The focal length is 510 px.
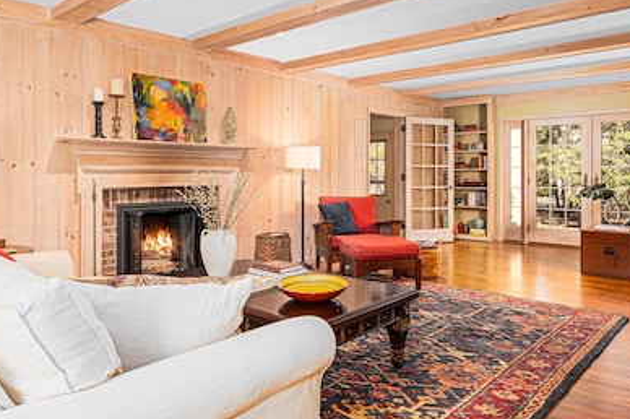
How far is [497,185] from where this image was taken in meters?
7.95

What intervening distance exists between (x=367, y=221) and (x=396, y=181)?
2.33 metres

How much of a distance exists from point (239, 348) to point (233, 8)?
3071 millimetres

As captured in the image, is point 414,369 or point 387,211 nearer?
point 414,369

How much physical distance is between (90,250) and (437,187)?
195 inches

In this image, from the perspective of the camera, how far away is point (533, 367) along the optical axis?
2.89 metres

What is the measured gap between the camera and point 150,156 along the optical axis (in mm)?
4506

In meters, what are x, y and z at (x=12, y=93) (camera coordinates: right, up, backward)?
(-2.16, 0.84, -3.77)

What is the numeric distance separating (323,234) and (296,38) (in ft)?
6.26

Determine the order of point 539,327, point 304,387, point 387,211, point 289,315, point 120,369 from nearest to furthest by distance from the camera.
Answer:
point 120,369
point 304,387
point 289,315
point 539,327
point 387,211

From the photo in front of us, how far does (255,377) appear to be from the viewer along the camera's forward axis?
4.65 feet

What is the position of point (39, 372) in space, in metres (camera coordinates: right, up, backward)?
(-0.59, -0.35, -1.16)

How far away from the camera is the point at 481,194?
822 centimetres

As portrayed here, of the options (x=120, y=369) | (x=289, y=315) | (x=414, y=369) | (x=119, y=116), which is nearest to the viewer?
(x=120, y=369)

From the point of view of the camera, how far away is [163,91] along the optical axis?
14.9ft

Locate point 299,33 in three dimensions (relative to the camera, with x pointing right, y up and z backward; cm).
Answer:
(-13, 158, -453)

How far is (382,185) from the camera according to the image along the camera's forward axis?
8040 millimetres

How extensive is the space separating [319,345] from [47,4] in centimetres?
347

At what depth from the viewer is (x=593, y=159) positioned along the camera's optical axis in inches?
272

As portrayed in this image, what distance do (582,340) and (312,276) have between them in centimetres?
187

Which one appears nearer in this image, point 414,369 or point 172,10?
point 414,369

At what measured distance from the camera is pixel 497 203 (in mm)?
7962

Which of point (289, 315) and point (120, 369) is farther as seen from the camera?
point (289, 315)
